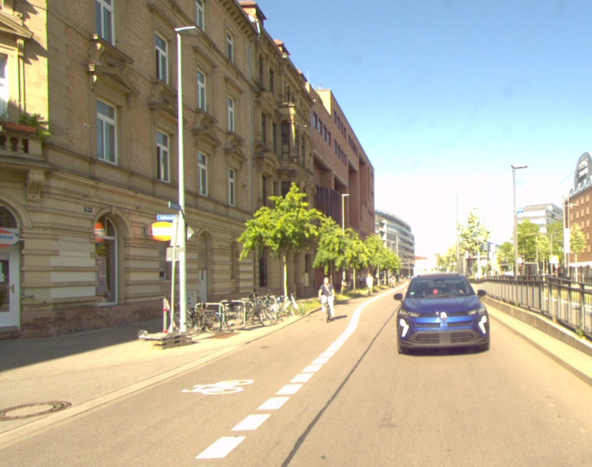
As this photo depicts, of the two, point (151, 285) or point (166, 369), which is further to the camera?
point (151, 285)

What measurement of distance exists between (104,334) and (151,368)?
602 centimetres

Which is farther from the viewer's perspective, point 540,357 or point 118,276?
point 118,276

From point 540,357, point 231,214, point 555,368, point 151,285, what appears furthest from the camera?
point 231,214

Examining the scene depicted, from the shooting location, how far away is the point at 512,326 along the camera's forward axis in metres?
10.8

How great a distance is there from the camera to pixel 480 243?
27.2m

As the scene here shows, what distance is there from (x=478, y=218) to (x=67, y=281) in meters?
21.8

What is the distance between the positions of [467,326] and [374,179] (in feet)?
242

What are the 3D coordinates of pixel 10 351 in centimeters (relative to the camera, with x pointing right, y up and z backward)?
(-646, -293, -1277)

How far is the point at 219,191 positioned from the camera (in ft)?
78.2

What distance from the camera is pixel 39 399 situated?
7642 millimetres

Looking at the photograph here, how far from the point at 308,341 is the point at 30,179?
26.3ft

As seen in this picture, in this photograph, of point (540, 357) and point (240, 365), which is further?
point (240, 365)

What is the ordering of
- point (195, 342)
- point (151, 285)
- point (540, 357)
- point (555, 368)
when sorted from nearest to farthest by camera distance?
1. point (555, 368)
2. point (540, 357)
3. point (195, 342)
4. point (151, 285)

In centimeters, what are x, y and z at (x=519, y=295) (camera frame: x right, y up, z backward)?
(662, -179, -1172)

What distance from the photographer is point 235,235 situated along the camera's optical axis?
24994 mm

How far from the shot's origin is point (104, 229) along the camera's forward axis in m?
17.0

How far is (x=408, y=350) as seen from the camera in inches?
293

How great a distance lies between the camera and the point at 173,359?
1052 cm

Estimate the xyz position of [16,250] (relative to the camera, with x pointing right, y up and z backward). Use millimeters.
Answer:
(-6939, -587, -14308)

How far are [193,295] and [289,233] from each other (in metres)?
4.85

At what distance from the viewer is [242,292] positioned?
2550 centimetres

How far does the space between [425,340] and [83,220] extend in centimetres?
1179
